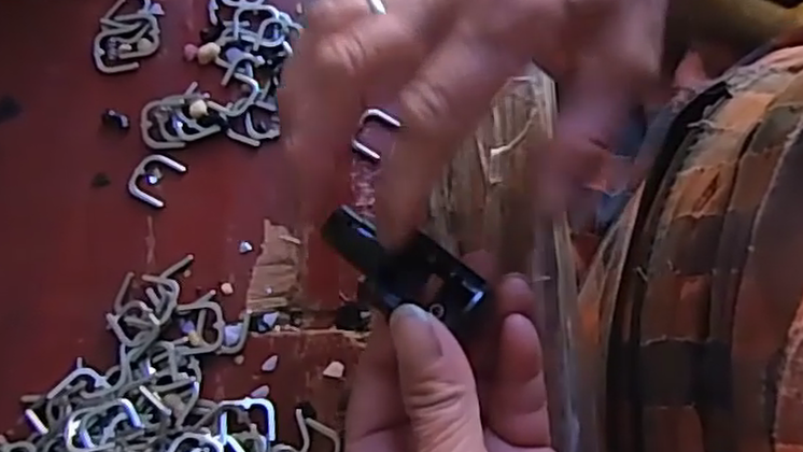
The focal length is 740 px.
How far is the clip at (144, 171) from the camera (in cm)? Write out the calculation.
Edges: (169, 157), (141, 201)
Actual size ≈ 2.0 cm
Apparent size = √((169 - 141)² + (201 - 157)²) = 52 px
Distance = focal length × actual size / apparent size = 740 × 2.0 / 52 = 28.5 cm
